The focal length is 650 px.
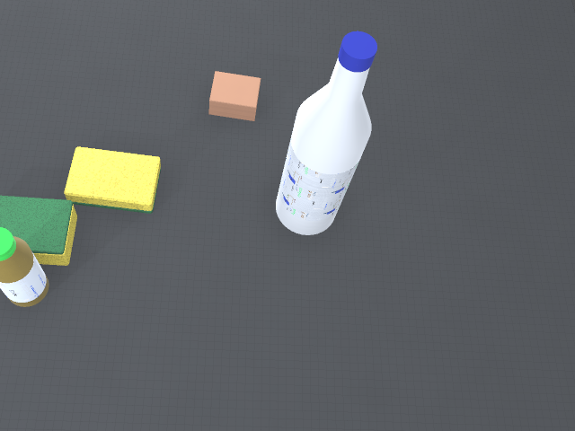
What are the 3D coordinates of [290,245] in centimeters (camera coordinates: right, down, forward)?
(0.4, 3.6, 79.0)

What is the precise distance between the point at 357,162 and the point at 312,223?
121 millimetres

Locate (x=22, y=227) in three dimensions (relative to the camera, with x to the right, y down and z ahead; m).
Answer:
(-0.295, 0.013, 0.715)

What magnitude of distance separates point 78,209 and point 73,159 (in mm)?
61

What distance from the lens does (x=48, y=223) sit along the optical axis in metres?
0.721

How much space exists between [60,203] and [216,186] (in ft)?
0.619

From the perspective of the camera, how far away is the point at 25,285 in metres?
0.667

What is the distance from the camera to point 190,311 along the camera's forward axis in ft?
2.422

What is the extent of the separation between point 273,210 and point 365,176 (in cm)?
13.1

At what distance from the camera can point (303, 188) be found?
0.703 metres

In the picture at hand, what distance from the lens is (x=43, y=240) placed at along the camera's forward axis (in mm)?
712

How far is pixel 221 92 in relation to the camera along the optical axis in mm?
838

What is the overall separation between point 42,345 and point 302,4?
59.6 cm

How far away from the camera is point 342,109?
600 mm

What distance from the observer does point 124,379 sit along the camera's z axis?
0.696 meters

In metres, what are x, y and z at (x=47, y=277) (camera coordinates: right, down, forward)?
(-0.272, 0.071, 0.731)

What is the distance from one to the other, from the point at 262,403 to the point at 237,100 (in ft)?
1.237

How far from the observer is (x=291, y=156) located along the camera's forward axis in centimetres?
68.4
